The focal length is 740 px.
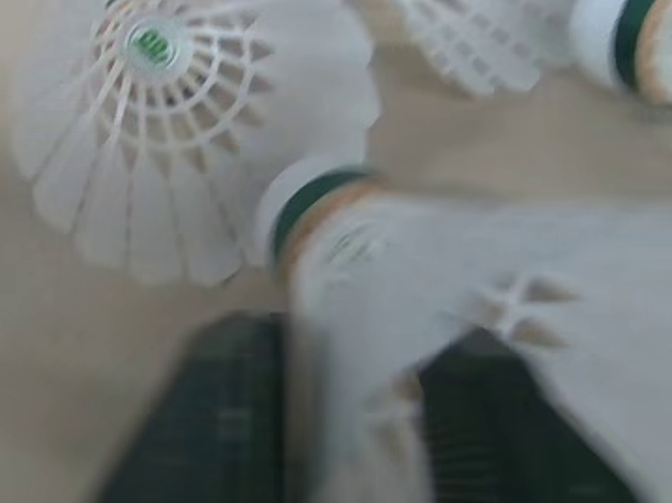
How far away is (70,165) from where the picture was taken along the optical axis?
0.144 meters

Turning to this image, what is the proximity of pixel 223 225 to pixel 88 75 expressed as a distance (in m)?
0.041

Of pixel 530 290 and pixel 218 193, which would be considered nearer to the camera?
pixel 530 290

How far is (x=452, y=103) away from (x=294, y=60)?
3.9 centimetres

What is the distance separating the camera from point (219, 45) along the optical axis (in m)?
0.150

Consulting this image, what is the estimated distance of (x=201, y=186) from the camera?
149mm

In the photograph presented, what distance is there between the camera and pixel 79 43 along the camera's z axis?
14.7 centimetres

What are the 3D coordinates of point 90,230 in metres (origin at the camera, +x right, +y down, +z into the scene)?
(-0.050, -0.004, 0.145)

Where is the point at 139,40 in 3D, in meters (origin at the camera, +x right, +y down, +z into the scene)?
(-0.040, -0.043, 0.147)

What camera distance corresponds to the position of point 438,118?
0.550 ft

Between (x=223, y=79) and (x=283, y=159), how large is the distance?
21mm

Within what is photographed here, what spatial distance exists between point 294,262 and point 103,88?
0.057m

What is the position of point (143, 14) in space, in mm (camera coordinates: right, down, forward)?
(-39, -48, 147)

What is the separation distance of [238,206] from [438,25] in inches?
2.43

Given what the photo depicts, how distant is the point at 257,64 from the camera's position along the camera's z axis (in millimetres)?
151

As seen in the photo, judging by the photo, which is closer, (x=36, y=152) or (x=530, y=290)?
(x=530, y=290)

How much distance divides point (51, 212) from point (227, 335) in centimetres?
7.2

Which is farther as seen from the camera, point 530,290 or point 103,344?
point 103,344

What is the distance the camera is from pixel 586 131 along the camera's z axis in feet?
0.508

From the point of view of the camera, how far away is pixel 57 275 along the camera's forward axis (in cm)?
16.0

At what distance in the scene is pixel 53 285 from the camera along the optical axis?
0.159 meters
